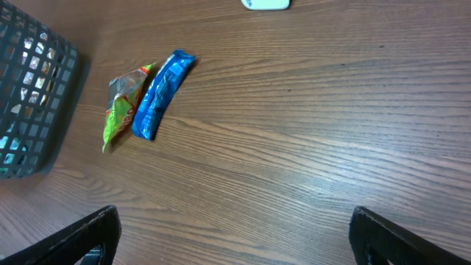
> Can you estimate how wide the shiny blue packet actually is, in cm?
4.6 centimeters
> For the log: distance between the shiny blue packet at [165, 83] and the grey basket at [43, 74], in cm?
31.7 centimeters
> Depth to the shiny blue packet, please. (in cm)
45.5 centimeters
